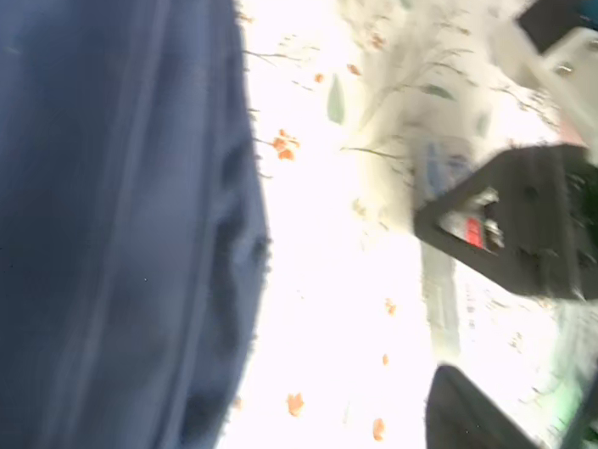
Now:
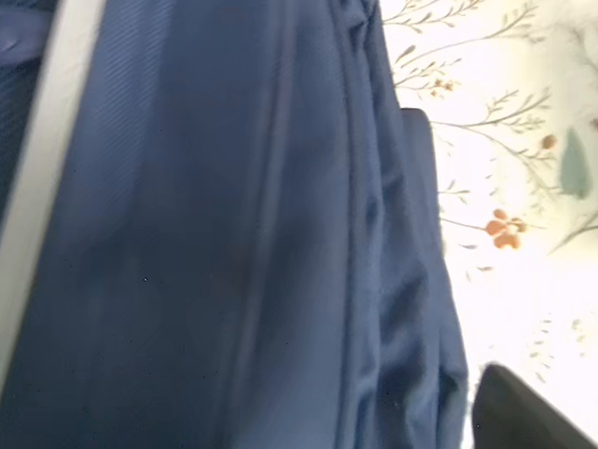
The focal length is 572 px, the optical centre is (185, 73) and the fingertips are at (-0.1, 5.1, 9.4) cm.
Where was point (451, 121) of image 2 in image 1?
[249, 50]
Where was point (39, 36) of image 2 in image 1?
out of view
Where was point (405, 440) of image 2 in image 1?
[231, 283]
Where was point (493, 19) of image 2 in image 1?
out of view
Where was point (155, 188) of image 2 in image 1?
out of view
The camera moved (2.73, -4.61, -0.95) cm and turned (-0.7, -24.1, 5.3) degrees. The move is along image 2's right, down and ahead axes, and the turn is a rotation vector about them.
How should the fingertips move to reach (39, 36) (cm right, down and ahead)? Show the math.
Same point in image 1: out of view, so can't triangulate
Depth by eye ~ 14.0 cm
Right of the camera = (x - centre x) * depth / focal length = (39 - 185) * 14.0 / 572 = -3.6 cm
Down from the camera = (y - centre y) * depth / focal length = (36 - 73) * 14.0 / 572 = -0.9 cm
From the fingertips = (right, down, depth) - fingertips = (-3.6, -0.9, 14.0) - (-0.1, 5.1, 9.4) = (-3.5, -6.0, 4.6) cm
If I closed now, would that point be between the fingertips? no
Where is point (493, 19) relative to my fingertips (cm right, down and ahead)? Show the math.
Same point in image 1: out of view, so can't triangulate
Depth by eye ~ 29.6 cm
Right of the camera ~ 15.9 cm
Down from the camera ~ -2.6 cm
From the fingertips = (right, down, depth) - fingertips = (15.9, -2.6, 29.6) - (-0.1, 5.1, 9.4) = (16.0, -7.7, 20.2) cm
If I closed now, would that point be between the fingertips? no
